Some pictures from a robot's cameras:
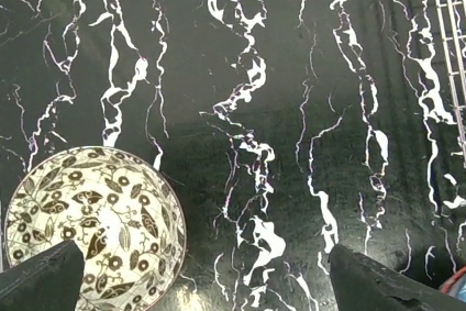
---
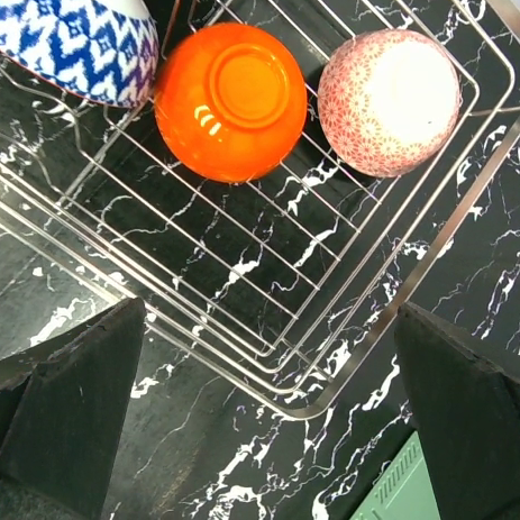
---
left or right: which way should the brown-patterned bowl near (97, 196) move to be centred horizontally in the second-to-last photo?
Right.

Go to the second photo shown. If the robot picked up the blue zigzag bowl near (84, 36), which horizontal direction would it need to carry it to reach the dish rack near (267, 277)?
Right.

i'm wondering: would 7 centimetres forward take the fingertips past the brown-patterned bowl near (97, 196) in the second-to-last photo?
No.

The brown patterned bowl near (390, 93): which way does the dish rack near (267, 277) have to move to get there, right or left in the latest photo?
Right.

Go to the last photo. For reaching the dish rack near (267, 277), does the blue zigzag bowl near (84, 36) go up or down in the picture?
Down.

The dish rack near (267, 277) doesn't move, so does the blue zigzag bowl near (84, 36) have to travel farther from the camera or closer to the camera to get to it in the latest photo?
Farther.

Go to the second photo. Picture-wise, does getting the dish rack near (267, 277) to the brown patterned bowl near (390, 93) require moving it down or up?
Up.

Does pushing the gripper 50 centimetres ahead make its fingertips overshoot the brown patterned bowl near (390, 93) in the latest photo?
Yes.

